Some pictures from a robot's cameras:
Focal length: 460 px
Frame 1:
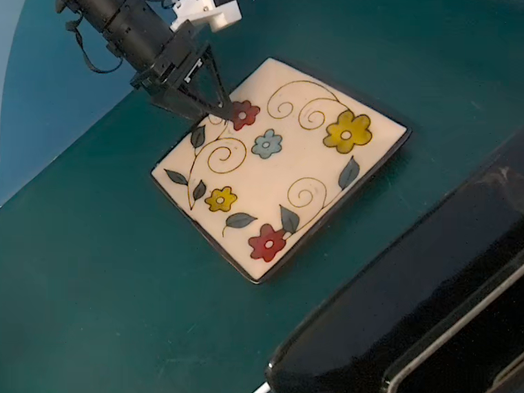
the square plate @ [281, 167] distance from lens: 50.6 centimetres
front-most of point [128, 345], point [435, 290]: point [435, 290]
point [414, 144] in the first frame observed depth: 48.7 centimetres
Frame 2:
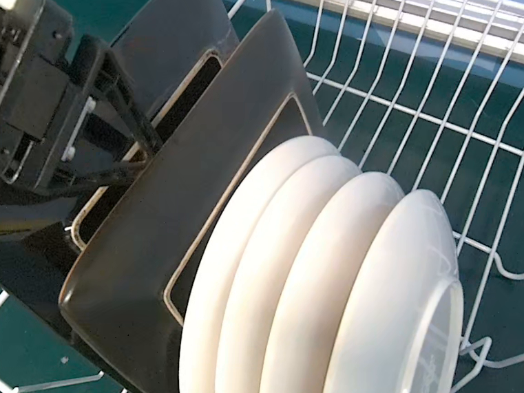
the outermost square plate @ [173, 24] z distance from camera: 27.4 centimetres
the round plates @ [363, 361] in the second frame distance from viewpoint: 21.2 centimetres
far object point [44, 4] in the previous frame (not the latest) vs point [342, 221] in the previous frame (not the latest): point [44, 4] in the previous frame (not the latest)
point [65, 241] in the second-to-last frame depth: 55.7 centimetres
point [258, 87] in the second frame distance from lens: 25.8 centimetres
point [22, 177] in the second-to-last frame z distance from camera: 69.8 centimetres
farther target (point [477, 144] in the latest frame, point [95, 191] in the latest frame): point [477, 144] in the latest frame
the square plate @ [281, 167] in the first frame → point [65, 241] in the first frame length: 28.5 centimetres
